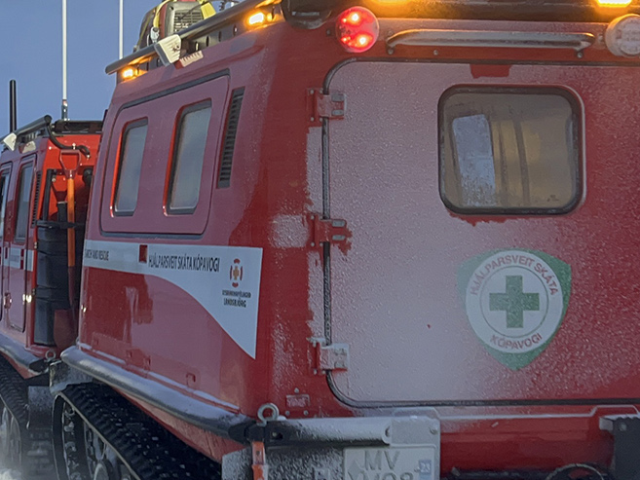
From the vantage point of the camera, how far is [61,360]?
7673 mm

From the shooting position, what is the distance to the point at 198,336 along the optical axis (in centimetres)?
525

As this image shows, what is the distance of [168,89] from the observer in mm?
6148

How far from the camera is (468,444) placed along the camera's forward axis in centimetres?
487

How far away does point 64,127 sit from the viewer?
9177mm

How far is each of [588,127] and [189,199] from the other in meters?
1.90

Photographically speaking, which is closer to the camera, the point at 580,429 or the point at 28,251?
the point at 580,429

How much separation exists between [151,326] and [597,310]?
229 centimetres

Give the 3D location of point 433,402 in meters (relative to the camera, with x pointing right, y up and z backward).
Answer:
(0.47, -0.68, -4.84)

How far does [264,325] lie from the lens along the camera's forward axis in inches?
182

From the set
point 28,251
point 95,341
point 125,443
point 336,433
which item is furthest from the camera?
point 28,251

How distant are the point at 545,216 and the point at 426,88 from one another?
2.49 feet

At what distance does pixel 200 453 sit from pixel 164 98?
1949mm

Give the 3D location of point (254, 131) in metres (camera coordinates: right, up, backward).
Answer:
(-0.28, 0.46, -4.78)

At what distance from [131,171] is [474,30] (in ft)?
8.47

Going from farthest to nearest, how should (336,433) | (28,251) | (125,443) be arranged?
(28,251) → (125,443) → (336,433)

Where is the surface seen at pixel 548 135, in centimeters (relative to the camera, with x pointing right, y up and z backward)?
(100, 46, -511)

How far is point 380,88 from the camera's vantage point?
486 centimetres

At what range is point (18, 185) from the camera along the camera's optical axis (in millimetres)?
10277

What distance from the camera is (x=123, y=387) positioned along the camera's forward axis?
20.0 feet

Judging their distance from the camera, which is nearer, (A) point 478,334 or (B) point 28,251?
(A) point 478,334

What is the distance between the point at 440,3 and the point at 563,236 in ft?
3.73

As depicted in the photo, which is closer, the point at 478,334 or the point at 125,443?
the point at 478,334
